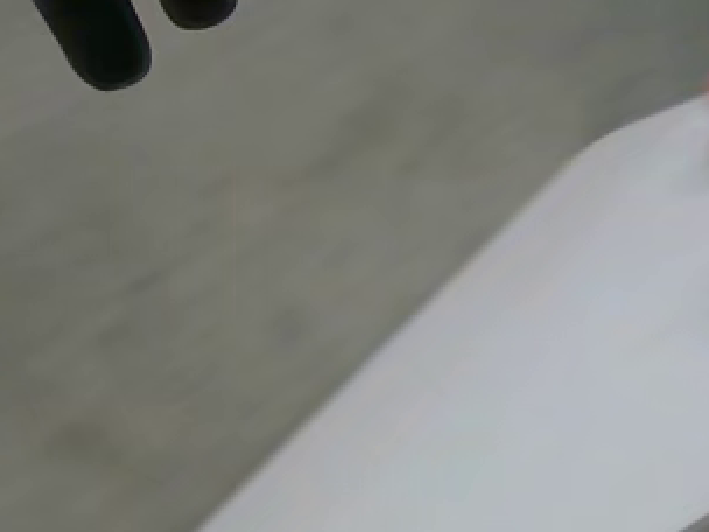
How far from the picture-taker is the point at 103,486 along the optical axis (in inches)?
26.14

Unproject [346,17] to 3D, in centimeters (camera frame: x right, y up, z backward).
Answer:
(-0.6, 22.9, -85.4)

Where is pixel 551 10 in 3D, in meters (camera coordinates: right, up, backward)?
(0.221, 0.286, -1.010)

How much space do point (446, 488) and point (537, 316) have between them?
18.1 centimetres

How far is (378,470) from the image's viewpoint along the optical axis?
0.563 m

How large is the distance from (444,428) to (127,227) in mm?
298

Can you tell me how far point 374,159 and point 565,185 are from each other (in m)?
0.203

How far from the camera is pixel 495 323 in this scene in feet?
2.180

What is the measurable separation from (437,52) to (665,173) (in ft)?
0.931

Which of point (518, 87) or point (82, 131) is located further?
point (518, 87)

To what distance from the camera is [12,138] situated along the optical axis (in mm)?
676

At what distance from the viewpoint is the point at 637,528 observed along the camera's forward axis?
13.66 inches

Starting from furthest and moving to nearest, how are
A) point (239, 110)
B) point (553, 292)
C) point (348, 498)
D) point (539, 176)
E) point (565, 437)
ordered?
point (539, 176) > point (239, 110) > point (553, 292) > point (348, 498) > point (565, 437)

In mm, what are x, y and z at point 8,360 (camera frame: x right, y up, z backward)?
(-232, -64, -647)

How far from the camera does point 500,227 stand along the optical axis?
2.989 ft

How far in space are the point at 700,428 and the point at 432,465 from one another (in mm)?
180

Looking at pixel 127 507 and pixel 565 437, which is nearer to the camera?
pixel 565 437

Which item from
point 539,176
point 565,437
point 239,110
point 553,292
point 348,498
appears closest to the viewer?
point 565,437

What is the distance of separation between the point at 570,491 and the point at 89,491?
384 millimetres

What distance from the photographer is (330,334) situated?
30.87 inches

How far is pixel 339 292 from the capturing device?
2.612 ft

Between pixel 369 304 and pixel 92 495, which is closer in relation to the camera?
pixel 92 495

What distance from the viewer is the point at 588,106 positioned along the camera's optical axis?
1017 millimetres
